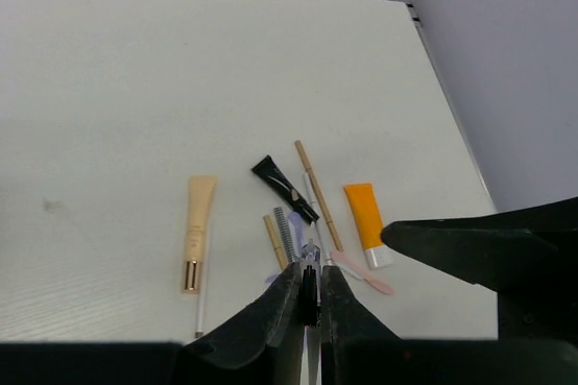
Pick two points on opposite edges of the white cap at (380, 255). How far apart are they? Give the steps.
Actual size ≈ 3.4 cm
Edge pixels: (366, 260), (390, 253)
Size in the image = √((390 − 366)² + (260 − 253)²) = 25 px
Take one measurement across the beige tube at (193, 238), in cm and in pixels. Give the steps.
Actual size ≈ 12.4 cm
Edge pixels: (185, 291), (203, 175)
Size in the image = √((203 − 185)² + (291 − 175)²) = 117 px
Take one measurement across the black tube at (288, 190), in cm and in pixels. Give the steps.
Actual size ≈ 9.5 cm
Edge pixels: (260, 162), (317, 219)
Size in the image = √((317 − 260)² + (219 − 162)²) = 81 px
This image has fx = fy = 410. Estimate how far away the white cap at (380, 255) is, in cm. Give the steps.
Depth = focal length × actual size ÷ size in the image = 410 × 3.4 ÷ 25 = 55.8 cm
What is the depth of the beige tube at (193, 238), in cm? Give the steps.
Depth = focal length × actual size ÷ size in the image = 410 × 12.4 ÷ 117 = 43.5 cm
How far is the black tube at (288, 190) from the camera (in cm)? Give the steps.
Depth = focal length × actual size ÷ size in the image = 410 × 9.5 ÷ 81 = 48.1 cm
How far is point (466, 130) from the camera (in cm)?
76.7
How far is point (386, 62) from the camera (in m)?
0.663
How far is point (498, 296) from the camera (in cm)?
21.0
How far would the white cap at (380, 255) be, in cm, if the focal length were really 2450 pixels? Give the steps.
Depth = focal length × actual size ÷ size in the image = 2450 × 3.4 ÷ 25 = 333.2 cm
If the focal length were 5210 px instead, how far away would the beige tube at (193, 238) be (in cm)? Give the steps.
Depth = focal length × actual size ÷ size in the image = 5210 × 12.4 ÷ 117 = 552.2 cm
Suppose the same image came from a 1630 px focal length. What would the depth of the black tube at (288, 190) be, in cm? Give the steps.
Depth = focal length × actual size ÷ size in the image = 1630 × 9.5 ÷ 81 = 191.2 cm
